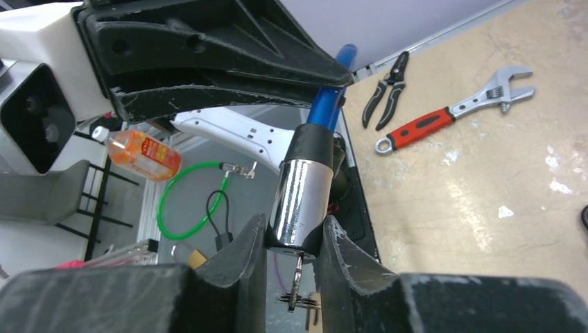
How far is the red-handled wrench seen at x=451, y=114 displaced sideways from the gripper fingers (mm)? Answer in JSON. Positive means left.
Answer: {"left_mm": -246}
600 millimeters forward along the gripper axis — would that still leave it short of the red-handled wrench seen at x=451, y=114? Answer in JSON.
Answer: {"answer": false}
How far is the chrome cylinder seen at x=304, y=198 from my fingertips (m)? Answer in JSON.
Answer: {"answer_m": 0.029}
